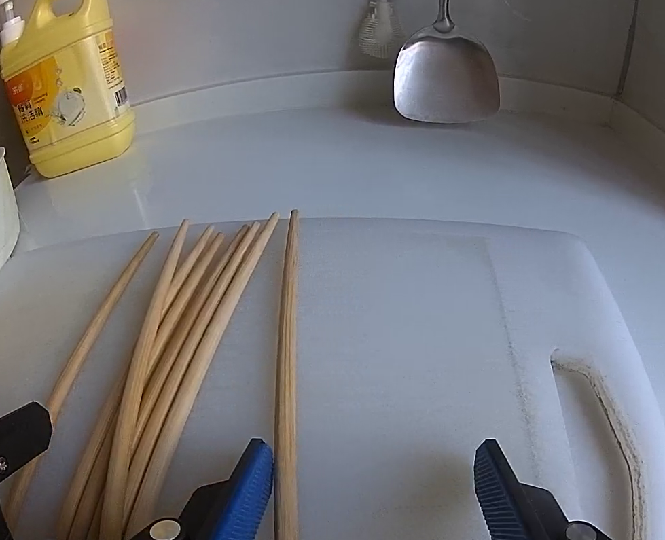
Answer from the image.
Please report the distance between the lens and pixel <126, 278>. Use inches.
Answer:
Pixel <126, 278> sits about 7.9 in away.
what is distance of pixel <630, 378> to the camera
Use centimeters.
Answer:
Close to 13.0 cm.
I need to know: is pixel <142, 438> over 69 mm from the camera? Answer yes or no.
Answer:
yes
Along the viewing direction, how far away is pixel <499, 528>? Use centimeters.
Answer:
I'd estimate 7.6 cm.
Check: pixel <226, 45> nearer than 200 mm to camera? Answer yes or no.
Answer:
no
